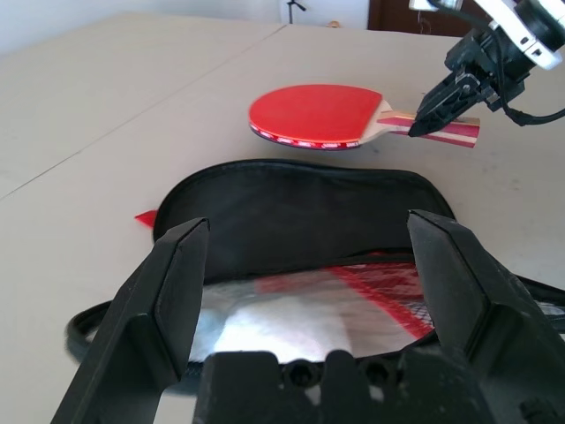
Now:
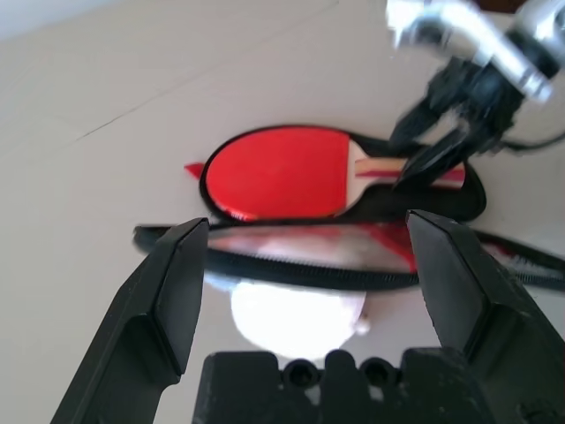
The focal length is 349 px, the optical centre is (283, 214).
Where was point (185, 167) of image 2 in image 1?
[136, 217]
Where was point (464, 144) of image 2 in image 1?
moved
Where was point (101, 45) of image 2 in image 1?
[31, 87]
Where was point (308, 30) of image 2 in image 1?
[253, 58]
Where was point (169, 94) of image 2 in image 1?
[111, 137]
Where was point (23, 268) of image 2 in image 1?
out of view
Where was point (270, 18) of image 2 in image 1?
[214, 49]
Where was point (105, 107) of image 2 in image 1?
[39, 156]
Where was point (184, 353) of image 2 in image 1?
on the gripper
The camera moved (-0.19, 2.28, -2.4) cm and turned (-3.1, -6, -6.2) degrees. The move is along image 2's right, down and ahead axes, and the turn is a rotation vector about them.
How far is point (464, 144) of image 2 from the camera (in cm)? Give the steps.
Same point in image 1: it moved, so can't triangulate
Depth by eye: about 27.8 cm
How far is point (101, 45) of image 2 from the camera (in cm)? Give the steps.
Same point in image 1: (31, 87)
Lens distortion: small
Corrected for the turn = (31, 87) rotated by (3.1, 6, 6.2) degrees = (93, 51)
Disparity in x = 93 - 101 = -8 px, too small to triangulate
Depth by eye: about 65.9 cm
